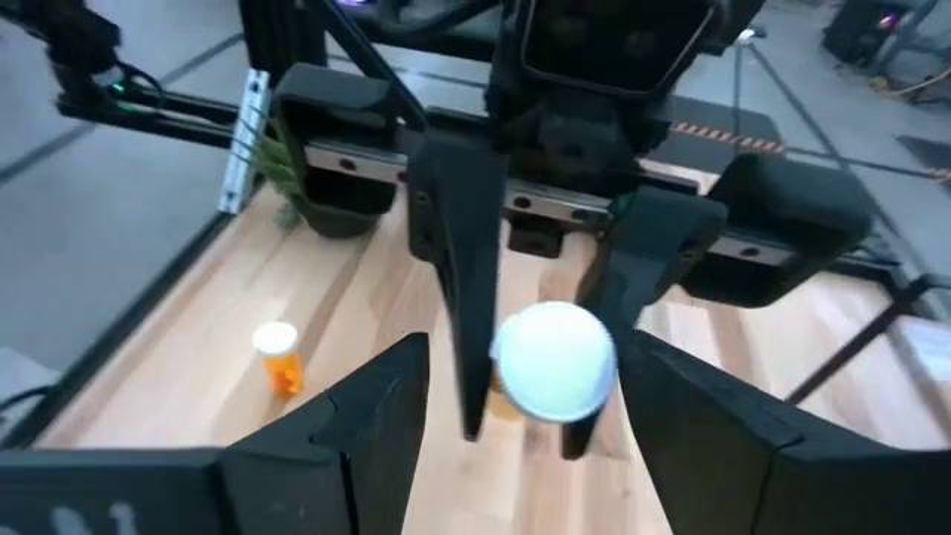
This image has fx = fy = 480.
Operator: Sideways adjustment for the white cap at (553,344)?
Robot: 0.5 centimetres to the right.
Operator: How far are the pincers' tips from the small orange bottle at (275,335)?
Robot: About 26.7 centimetres.
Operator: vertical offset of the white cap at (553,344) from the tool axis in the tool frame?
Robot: 0.3 centimetres up.
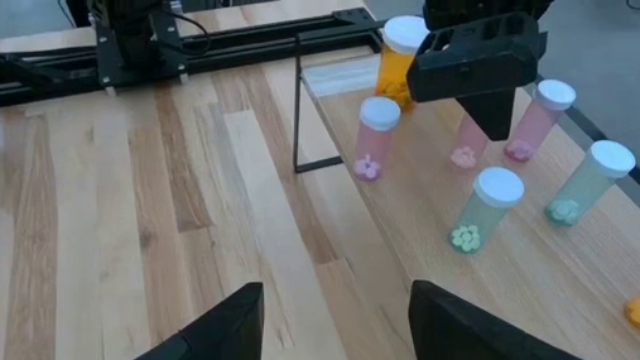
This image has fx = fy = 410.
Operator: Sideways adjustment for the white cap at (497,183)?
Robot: 10.5 centimetres to the right.
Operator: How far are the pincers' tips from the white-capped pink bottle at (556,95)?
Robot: About 27.4 centimetres.
